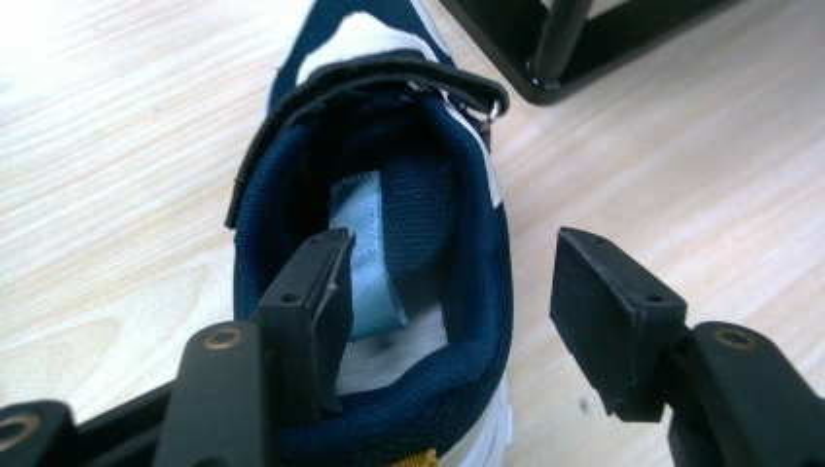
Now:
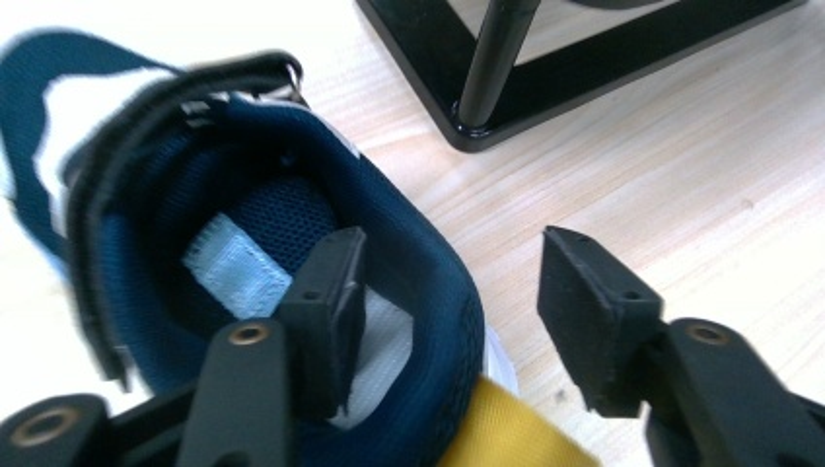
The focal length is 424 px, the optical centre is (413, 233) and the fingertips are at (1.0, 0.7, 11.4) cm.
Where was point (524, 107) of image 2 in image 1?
[595, 58]
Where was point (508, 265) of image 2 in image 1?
[585, 207]
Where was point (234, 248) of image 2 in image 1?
[367, 204]
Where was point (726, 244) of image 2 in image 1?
[811, 170]
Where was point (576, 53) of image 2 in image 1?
[642, 3]
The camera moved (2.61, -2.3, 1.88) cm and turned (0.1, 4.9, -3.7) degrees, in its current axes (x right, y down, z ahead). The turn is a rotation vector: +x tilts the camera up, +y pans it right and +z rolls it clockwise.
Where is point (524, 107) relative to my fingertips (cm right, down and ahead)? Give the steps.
Same point in image 1: (595, 58)
Lens distortion: small
Corrected for the turn = (595, 58) rotated by (-0.1, -4.9, 3.7) degrees = (564, 75)
Disparity in x = 564 - 524 = 40 px
Pixels from centre = 564 - 413 = 151 px
Depth = (focal length * move right - pixels from centre * move ahead) / disparity = (424 * 2.61 - 151 * 1.88) / 40 = (1106.64 - 283.88) / 40 = 822.76 / 40 = 20.6 cm
Right of the camera = (x - centre x) * depth / focal length = (524 - 413) * 20.6 / 424 = 5.4 cm
Down from the camera = (y - centre y) * depth / focal length = (107 - 233) * 20.6 / 424 = -6.1 cm
Offset = (right, down, depth) - fingertips = (5.4, -6.1, 20.6) - (1.0, 0.7, 11.4) = (4.4, -6.8, 9.2) cm
Between the fingers? no
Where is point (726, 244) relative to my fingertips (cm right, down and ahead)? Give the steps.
Same point in image 1: (811, 170)
Lens distortion: small
Corrected for the turn = (811, 170) rotated by (-0.1, -4.9, 3.7) degrees = (751, 198)
Disparity in y = 198 - 244 = -46 px
Pixels from centre = 198 - 233 = -35 px
Depth = (focal length * move down - pixels from centre * move ahead) / disparity = (424 * (-2.3) - (-35) * 1.88) / (-46) = (-975.2 - (-65.8)) / (-46) = -909.4 / (-46) = 19.8 cm
Right of the camera ≈ 14.8 cm
Down from the camera ≈ 0.5 cm
Offset = (right, down, depth) - fingertips = (14.8, 0.5, 19.8) - (1.0, 0.7, 11.4) = (13.8, -0.2, 8.4) cm
Between the fingers? no
